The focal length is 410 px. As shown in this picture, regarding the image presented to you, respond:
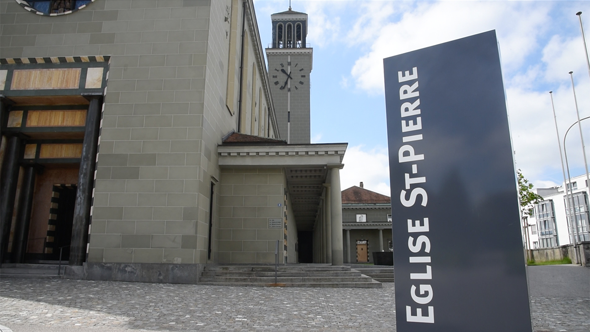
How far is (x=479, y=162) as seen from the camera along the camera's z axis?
320 cm

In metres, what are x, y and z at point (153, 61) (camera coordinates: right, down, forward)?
(-4.79, -3.54, 13.73)

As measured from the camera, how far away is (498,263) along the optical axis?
301 cm

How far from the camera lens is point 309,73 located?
4784cm

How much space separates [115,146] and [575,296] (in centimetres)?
1369

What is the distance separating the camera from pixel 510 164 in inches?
121

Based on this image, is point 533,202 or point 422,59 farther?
point 533,202

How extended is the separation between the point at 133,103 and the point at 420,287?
40.2ft

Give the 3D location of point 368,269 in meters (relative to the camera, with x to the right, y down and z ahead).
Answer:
(2.81, 3.92, 15.45)

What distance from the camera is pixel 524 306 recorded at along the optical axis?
2859 mm

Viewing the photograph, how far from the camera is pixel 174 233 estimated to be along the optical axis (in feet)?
40.5

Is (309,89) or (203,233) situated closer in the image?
(203,233)

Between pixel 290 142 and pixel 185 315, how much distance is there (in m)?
39.9

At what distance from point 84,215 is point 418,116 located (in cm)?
1199

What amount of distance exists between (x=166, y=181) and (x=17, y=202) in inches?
252

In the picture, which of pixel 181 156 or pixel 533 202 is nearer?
pixel 181 156

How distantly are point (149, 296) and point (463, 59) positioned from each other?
302 inches

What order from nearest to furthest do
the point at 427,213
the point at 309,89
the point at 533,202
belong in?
the point at 427,213
the point at 533,202
the point at 309,89

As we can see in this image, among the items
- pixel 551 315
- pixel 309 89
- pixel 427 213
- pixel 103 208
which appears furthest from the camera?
pixel 309 89

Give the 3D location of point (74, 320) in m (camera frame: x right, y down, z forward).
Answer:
(-3.22, 2.26, 5.95)

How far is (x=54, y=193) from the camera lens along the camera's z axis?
15.4m

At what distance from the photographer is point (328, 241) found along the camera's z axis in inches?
889

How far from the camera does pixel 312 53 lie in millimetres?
48562
